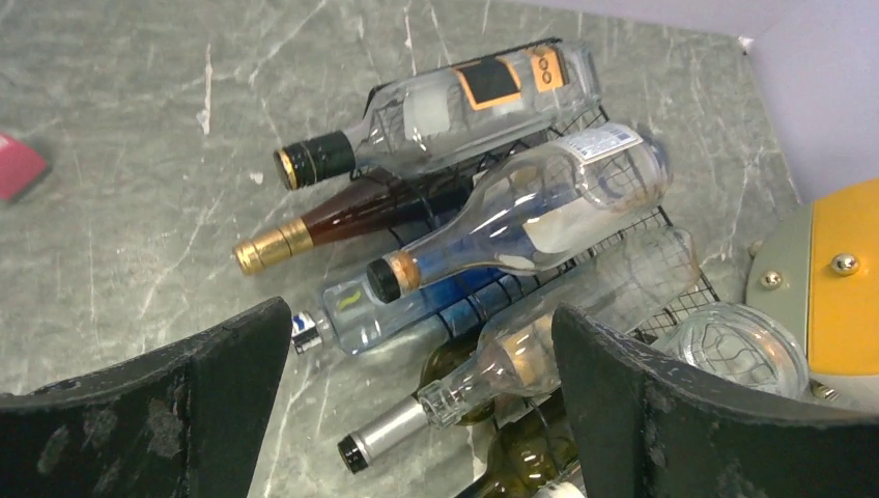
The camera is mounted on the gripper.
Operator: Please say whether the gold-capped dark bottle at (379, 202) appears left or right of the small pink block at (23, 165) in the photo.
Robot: Right
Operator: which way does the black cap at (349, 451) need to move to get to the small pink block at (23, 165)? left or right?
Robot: Left
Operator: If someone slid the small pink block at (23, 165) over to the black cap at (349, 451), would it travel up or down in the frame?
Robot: Down
